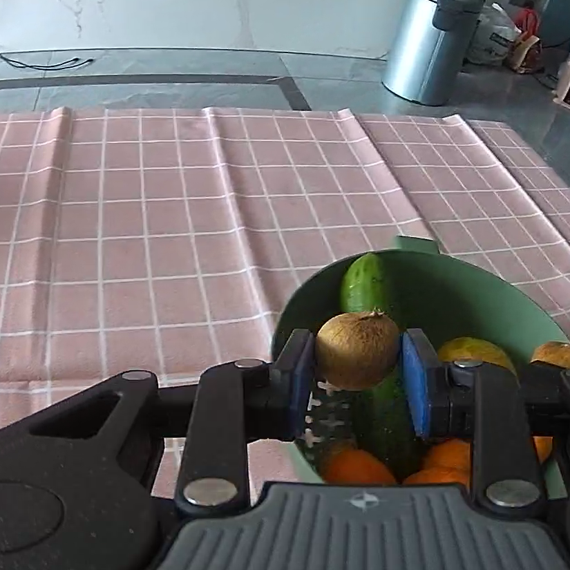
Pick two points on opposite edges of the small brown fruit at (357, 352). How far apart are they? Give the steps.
Real span ≈ 2.4 cm
Edges: (357, 312), (357, 390)
Apparent span = 390 − 312 = 78 px
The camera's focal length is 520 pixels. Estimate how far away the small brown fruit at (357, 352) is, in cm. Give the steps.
Distance = focal length × real span / apparent span = 520 × 2.4 / 78 = 16.0 cm
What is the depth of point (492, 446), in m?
0.073
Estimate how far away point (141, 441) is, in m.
0.076
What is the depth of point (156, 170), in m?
0.460
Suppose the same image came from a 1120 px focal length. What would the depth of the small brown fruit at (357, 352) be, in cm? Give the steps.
Distance = focal length × real span / apparent span = 1120 × 2.4 / 78 = 34.5 cm
